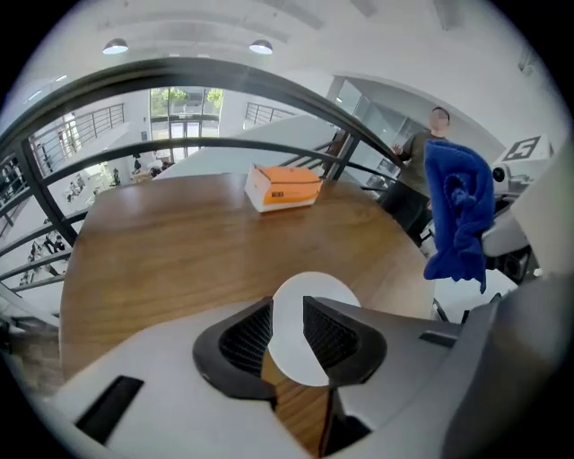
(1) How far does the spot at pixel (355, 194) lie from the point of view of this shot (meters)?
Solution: It's about 0.549 m away.
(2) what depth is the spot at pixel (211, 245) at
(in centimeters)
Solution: Roughly 19.4 cm.
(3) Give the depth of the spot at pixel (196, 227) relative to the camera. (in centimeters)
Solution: It's roughly 20.5 cm from the lens.
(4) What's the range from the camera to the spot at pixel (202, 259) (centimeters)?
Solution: Estimated at 17.4 cm.
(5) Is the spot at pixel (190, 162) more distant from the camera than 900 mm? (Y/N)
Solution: Y
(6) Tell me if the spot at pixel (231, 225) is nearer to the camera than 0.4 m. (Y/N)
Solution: Y
